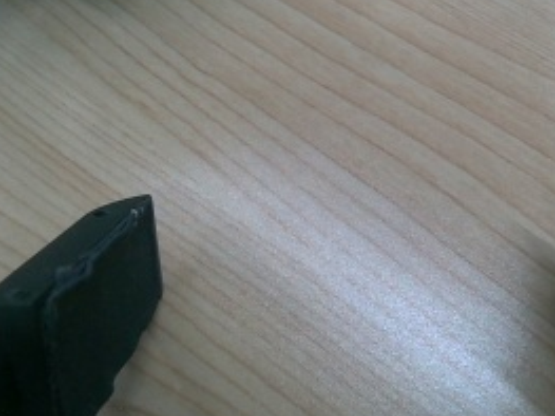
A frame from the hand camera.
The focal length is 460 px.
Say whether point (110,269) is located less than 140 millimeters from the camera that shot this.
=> yes
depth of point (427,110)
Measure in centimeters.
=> approx. 11.8 centimeters
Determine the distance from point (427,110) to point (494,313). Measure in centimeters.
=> approx. 5.4 centimeters
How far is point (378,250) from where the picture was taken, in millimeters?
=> approx. 103 millimeters
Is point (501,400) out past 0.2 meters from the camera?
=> no
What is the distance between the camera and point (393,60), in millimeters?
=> approx. 126 millimeters
